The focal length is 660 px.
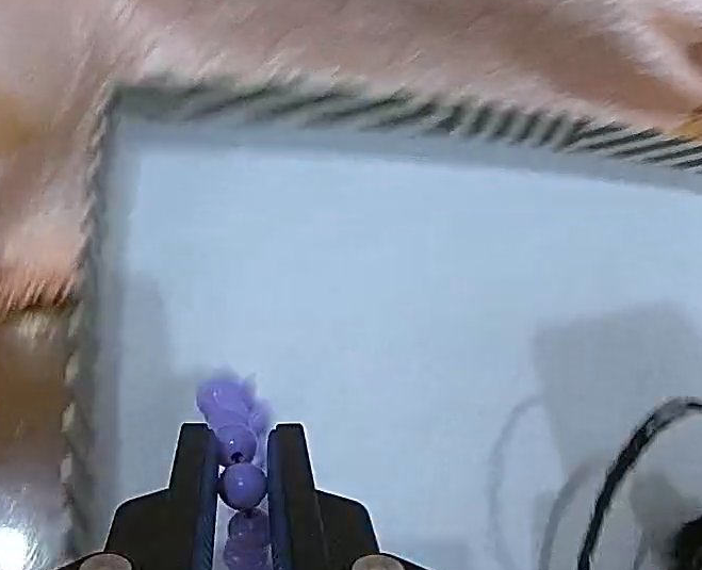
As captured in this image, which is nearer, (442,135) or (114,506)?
(114,506)

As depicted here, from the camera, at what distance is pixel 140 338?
0.196 meters

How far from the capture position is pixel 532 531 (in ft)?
0.677

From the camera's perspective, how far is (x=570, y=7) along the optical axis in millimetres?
234

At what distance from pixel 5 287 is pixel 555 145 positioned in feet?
0.706

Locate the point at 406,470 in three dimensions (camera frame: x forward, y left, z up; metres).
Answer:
(0.203, -0.019, -0.059)

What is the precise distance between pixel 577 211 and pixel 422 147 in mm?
78

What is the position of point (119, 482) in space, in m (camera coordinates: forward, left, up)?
(0.176, 0.066, -0.058)

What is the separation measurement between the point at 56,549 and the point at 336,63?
20.9 centimetres

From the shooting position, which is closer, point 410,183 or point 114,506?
point 114,506

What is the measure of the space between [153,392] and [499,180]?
0.160 meters

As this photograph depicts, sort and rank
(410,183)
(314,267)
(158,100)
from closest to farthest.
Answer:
(158,100) < (314,267) < (410,183)

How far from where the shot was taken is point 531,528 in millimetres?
207

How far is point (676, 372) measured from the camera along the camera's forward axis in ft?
0.830

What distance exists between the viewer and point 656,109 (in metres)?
0.297

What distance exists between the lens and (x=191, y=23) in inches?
9.26

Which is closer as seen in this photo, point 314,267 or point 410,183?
point 314,267

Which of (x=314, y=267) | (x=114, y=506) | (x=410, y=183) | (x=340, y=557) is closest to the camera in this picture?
(x=340, y=557)

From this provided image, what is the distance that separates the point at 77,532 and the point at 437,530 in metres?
0.110

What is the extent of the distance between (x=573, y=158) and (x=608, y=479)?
13.1 centimetres

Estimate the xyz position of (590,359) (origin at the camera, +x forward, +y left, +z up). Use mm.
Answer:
(241, -94, -29)

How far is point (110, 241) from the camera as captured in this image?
20.1 cm

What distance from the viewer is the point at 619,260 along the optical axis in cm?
26.7
